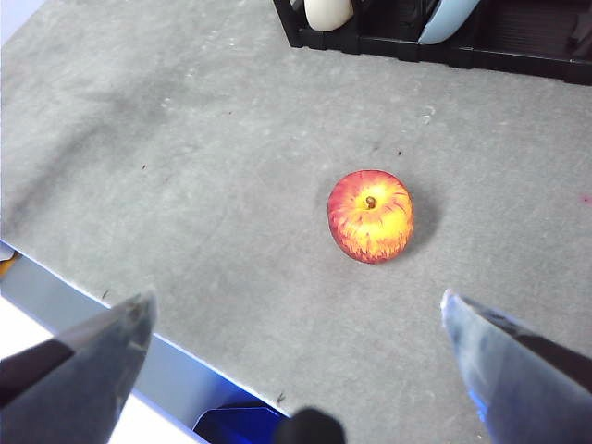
> In the photo, is the red-and-yellow apple right or left of the black plate rack at (482, 42)?
Left.
> Is the red-and-yellow apple narrow enough to fit between gripper fingers that open to 4 cm? Write 1 for yes and 0 for no.
0
> Toward the red-and-yellow apple in the image: is the black plate rack at (482, 42) moved up or down?
Down.
